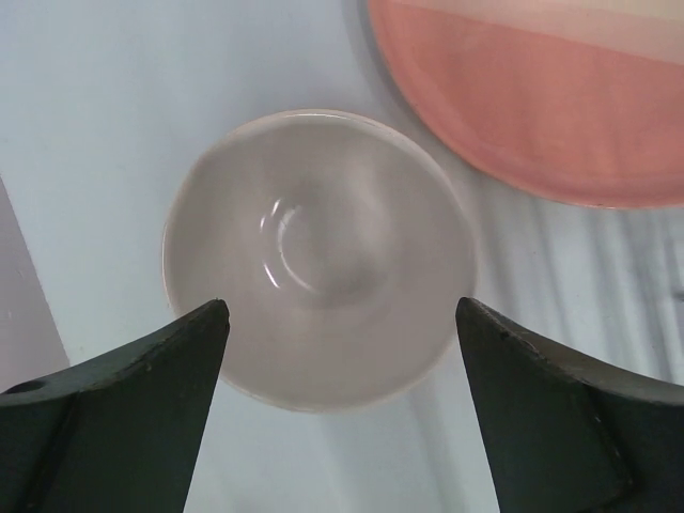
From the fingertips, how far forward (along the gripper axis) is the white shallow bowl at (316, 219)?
The white shallow bowl at (316, 219): 7 centimeters.

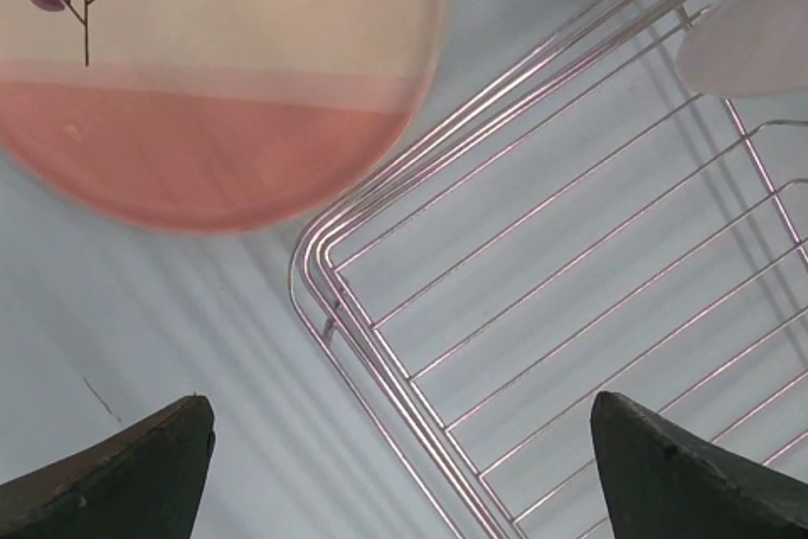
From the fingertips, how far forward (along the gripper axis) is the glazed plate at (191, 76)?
The glazed plate at (191, 76): 18 centimeters.

